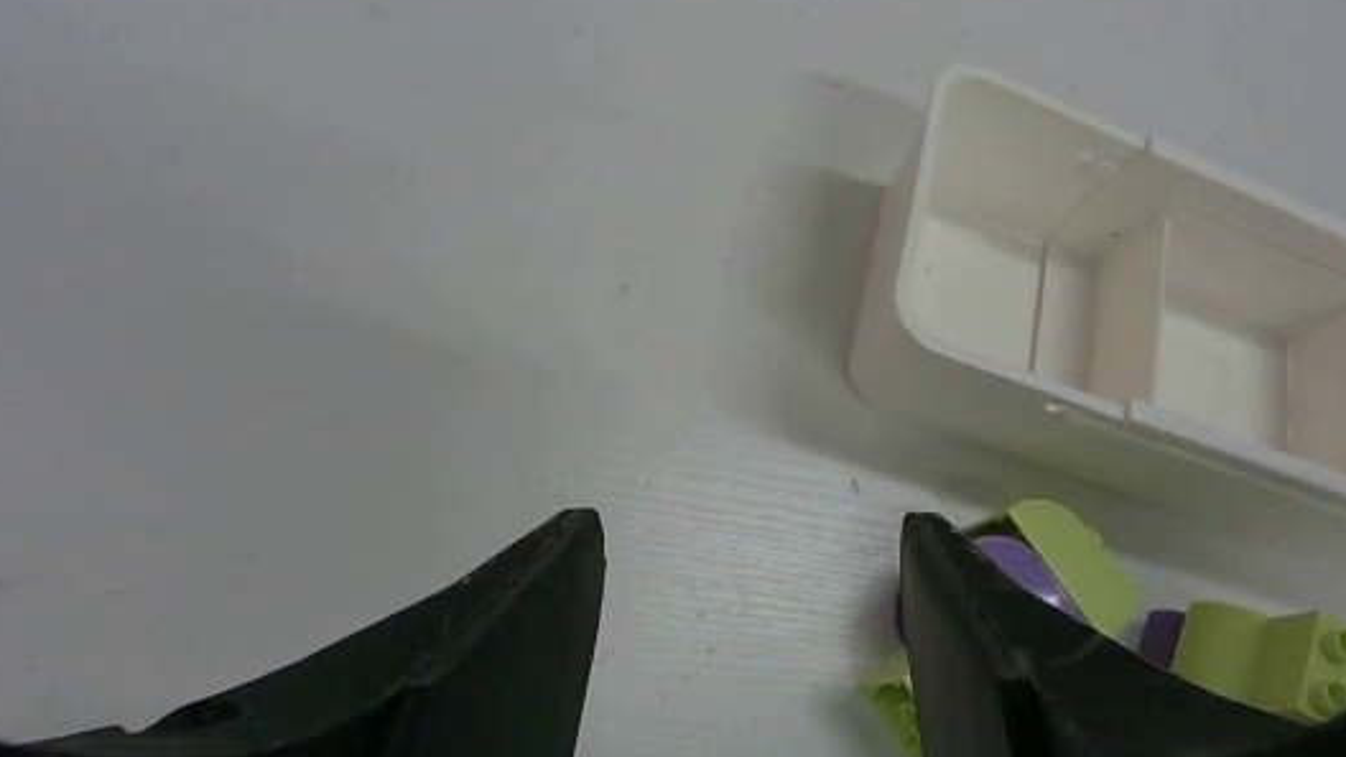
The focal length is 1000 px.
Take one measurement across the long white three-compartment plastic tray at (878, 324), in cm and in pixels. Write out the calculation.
Real size ≈ 10.6 cm
Opposite edges: (1202, 519), (1311, 214)
Apparent size = sqrt((1311 - 1202)^2 + (519 - 214)^2) = 324 px
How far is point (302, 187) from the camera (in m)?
0.279
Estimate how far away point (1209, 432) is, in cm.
27.9
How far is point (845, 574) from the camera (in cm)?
29.7
